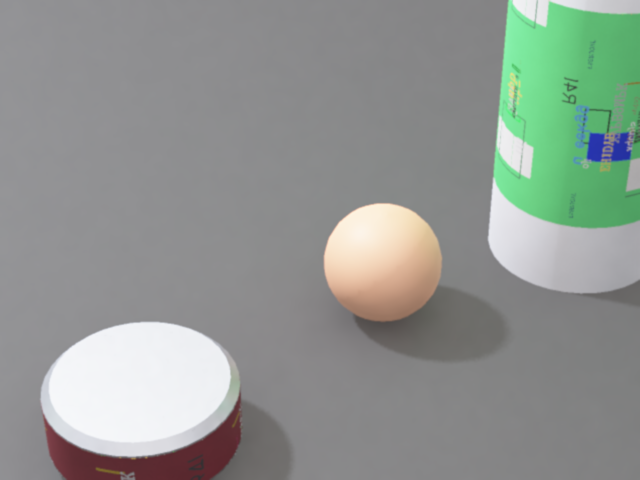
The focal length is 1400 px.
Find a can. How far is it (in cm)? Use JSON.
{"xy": [143, 405], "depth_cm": 58.3}
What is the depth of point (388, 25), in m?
0.940
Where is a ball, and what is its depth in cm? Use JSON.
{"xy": [383, 262], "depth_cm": 64.7}
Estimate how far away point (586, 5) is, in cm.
61.2
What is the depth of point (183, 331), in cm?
62.2
